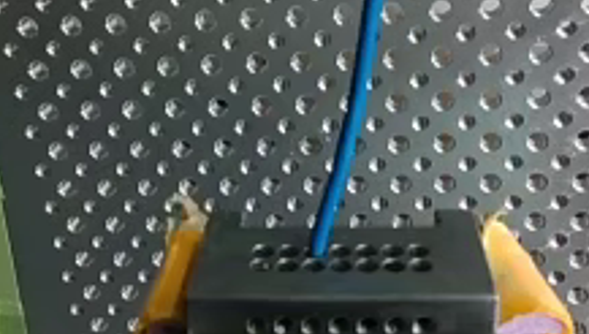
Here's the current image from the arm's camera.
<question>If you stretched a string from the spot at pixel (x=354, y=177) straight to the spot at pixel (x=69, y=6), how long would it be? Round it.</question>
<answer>6 in</answer>
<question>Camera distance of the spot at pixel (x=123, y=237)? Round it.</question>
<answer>16 in</answer>
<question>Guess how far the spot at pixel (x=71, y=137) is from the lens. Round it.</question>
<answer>15 in</answer>
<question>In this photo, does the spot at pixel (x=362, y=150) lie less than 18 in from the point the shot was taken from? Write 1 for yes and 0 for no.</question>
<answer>1</answer>
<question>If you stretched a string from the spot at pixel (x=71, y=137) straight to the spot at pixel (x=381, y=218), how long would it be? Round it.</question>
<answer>6 in</answer>
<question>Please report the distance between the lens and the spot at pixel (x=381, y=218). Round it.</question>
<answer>15 in</answer>
